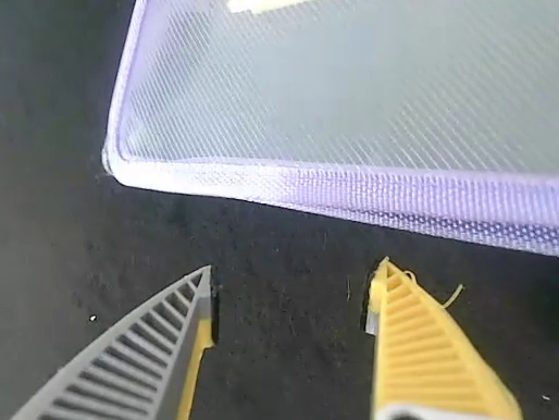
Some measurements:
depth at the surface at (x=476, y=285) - 7.5 inches.
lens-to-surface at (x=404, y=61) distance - 8.0 inches.
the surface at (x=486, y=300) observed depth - 7.4 inches.
